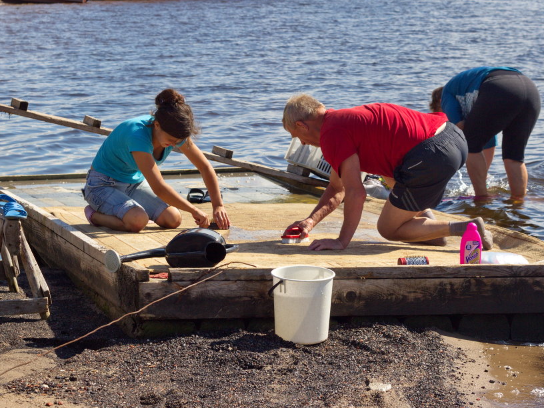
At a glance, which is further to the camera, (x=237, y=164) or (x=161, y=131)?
(x=237, y=164)

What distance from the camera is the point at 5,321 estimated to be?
5113 millimetres

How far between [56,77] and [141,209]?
17445mm

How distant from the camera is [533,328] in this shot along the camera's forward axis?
203 inches

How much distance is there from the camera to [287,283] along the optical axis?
442cm

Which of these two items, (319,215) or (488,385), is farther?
(319,215)

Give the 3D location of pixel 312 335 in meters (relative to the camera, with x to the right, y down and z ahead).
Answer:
(0.23, 0.76, 4.54)

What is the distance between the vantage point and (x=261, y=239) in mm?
5735

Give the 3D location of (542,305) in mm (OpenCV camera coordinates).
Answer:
(1749, 659, 5038)

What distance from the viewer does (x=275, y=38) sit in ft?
112

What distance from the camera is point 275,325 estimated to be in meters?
4.68

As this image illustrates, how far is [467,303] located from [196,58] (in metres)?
23.0

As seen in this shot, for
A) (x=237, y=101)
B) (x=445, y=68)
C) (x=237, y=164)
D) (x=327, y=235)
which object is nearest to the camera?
(x=327, y=235)

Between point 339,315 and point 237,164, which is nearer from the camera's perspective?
point 339,315

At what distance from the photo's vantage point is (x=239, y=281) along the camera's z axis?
4680 millimetres

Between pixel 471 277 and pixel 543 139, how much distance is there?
367 inches

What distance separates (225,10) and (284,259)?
49.4m

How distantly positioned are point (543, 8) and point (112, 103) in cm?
4435

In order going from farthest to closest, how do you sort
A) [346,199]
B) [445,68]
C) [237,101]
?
[445,68] > [237,101] > [346,199]

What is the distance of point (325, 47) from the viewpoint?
30324 millimetres

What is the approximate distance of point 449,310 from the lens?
16.3 ft

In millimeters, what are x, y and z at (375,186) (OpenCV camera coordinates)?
(1102, -188, 8330)

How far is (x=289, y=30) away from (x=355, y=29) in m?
3.34
